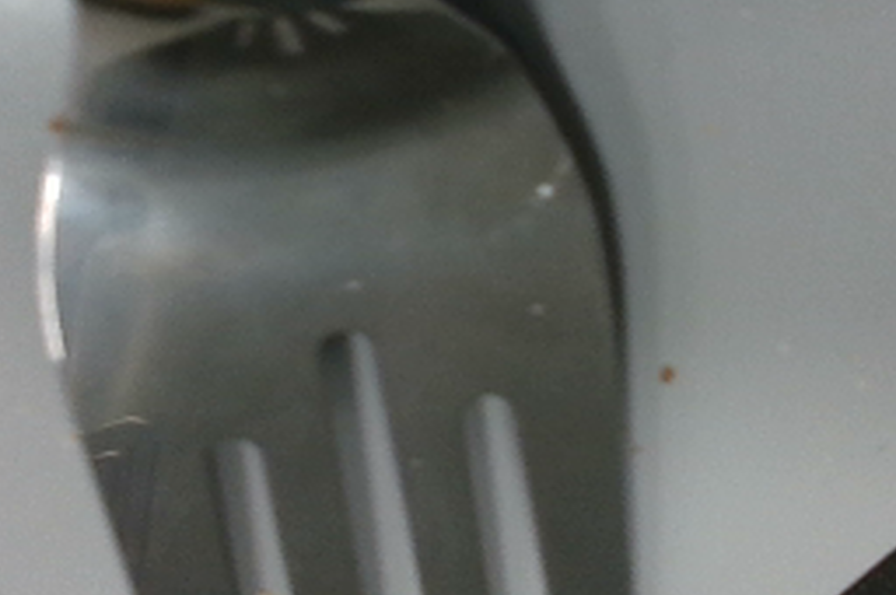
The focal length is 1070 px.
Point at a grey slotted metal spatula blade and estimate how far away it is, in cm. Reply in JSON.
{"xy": [327, 295], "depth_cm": 7.9}
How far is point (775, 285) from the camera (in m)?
0.090
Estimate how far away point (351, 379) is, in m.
0.083
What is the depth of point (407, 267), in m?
0.079
